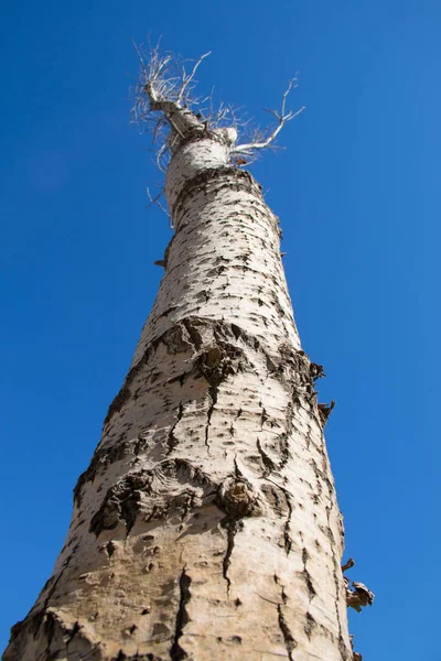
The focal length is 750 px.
What is the length of the knot on trunk at pixel (153, 496) at its widest or tallest, whichever is longer, in mm? Number only.
130

